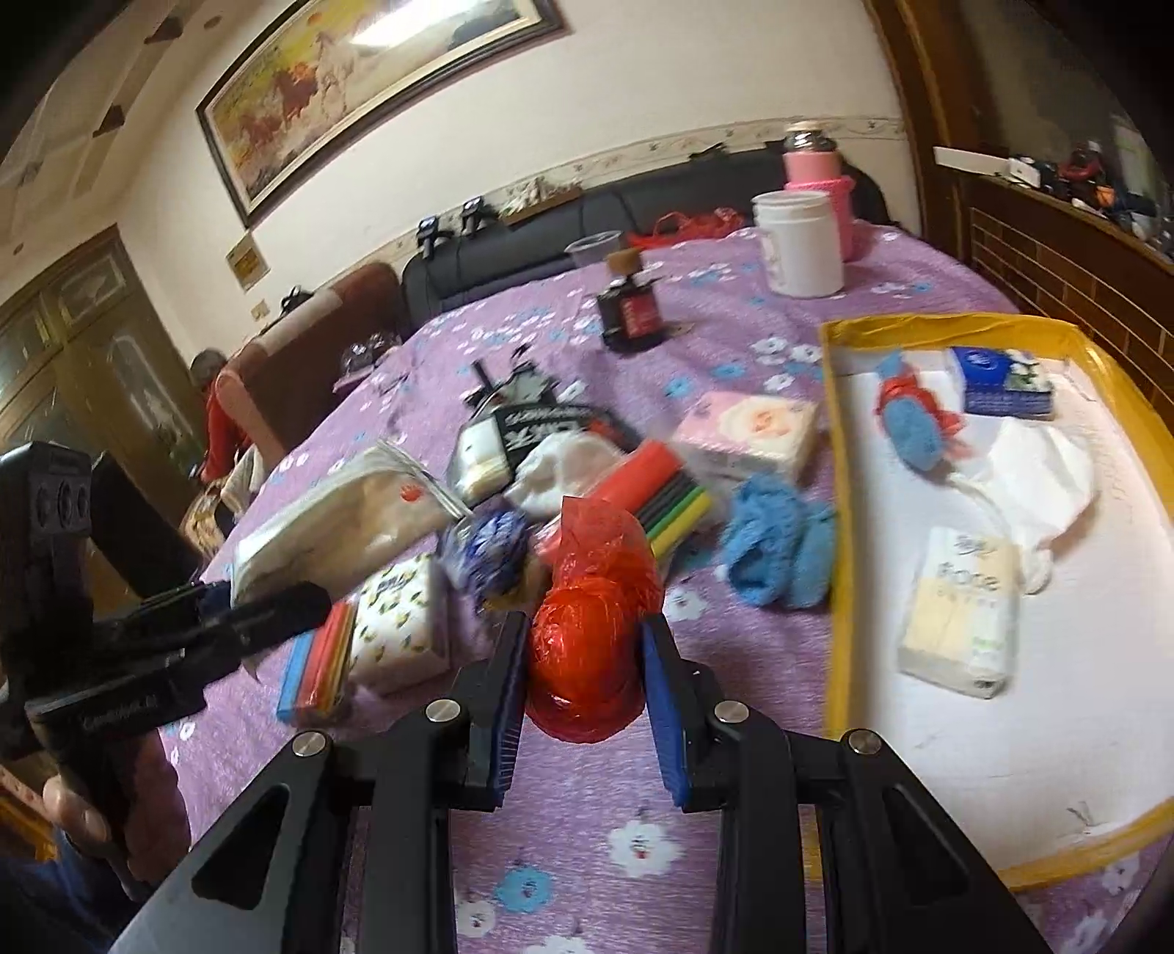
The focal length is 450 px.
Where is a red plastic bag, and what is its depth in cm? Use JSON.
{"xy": [585, 671], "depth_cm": 9.9}
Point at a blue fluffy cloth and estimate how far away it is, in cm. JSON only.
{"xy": [776, 541], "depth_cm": 16.8}
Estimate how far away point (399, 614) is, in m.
0.222
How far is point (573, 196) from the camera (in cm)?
133.2
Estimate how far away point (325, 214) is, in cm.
158.9
